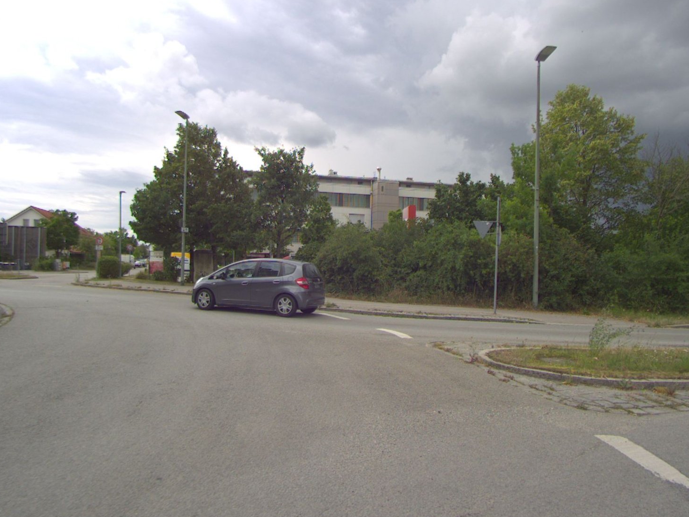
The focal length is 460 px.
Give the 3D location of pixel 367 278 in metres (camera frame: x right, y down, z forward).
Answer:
(0.82, 0.71, 17.55)

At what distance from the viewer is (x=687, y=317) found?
13.8 m

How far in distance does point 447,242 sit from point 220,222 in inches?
480

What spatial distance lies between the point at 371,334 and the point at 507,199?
36.2 feet

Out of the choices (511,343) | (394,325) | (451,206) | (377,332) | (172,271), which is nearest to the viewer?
(511,343)

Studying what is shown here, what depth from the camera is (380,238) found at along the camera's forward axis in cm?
1853

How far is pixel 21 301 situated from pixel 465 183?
56.6 feet

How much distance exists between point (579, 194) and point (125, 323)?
793 inches

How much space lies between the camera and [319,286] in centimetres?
1202

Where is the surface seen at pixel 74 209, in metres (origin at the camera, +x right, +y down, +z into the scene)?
(-36.04, -6.35, 59.66)

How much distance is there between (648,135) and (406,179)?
60.5m

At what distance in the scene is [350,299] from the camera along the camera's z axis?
597 inches

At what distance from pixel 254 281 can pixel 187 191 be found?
14.8m

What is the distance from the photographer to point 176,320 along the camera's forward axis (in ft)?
28.3

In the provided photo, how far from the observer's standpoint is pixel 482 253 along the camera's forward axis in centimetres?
1637

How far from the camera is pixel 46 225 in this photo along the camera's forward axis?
186ft

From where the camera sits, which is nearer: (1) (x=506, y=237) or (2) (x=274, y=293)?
(2) (x=274, y=293)

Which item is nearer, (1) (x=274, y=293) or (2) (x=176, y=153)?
(1) (x=274, y=293)

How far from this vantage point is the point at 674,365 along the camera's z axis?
617 cm

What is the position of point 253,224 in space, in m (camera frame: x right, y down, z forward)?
(-4.82, -1.74, 24.09)

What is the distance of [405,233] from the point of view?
1957 cm

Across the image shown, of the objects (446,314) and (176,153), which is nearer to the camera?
(446,314)

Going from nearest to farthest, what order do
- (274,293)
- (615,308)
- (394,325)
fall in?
(394,325), (274,293), (615,308)
